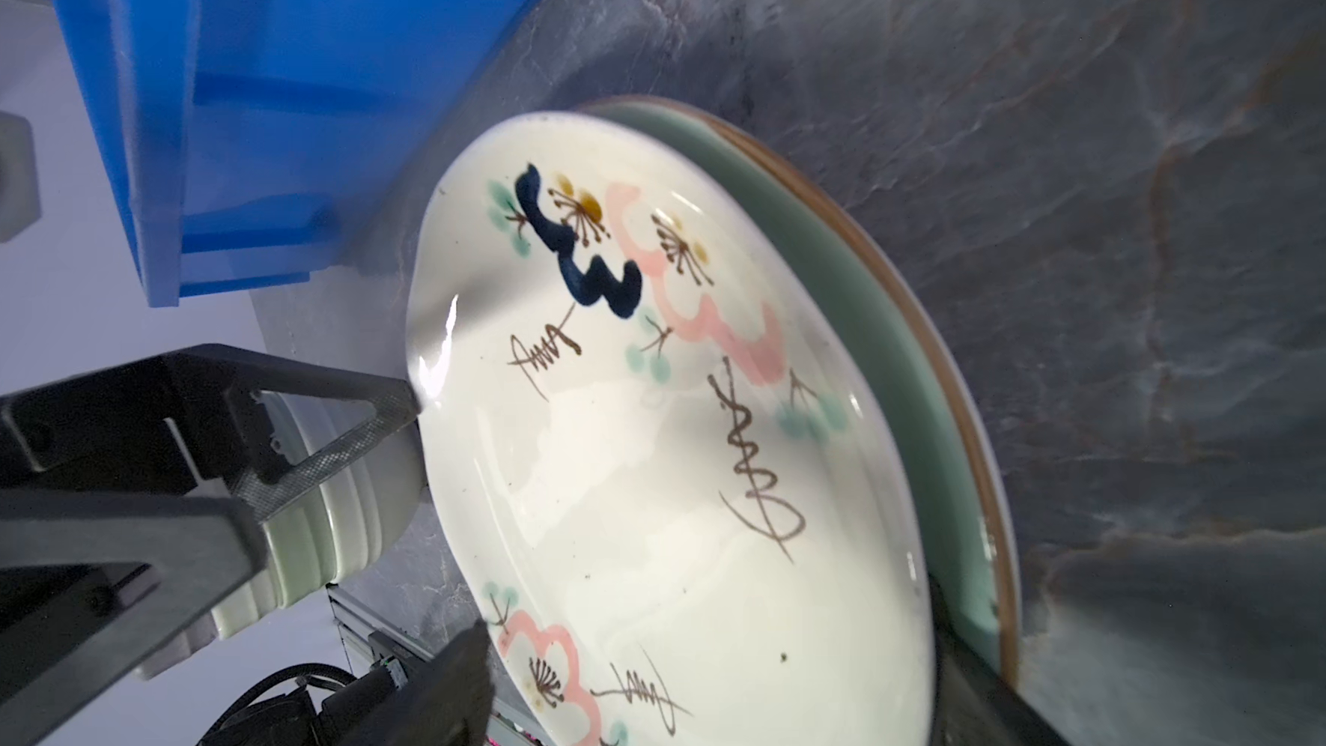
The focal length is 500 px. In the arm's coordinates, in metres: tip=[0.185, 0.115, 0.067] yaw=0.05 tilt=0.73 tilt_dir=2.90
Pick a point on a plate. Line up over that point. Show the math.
Plate: at (668, 476)
Going straight down, the gripper lands at: (788, 568)
Error right in the picture ≈ -0.043 m
Error up in the picture ≈ 0.007 m
Picture right, in the arm's axes = (cos(yaw), sin(yaw)) = (cos(0.05), sin(0.05)) = (0.999, 0.050)
Picture up, in the arm's axes = (-sin(yaw), cos(yaw)) = (-0.050, 0.999)
Move = error right × picture right + error up × picture up = -0.043 × (0.999, 0.050) + 0.007 × (-0.050, 0.999) = (-0.043, 0.005) m
Target = tip + move = (0.185, 0.115) + (-0.043, 0.005) = (0.142, 0.120) m
Length of the move = √((-0.043)² + 0.005²) = 0.043 m
Already lined up (within 0.02 m)? 0.043 ≥ 0.02, so no
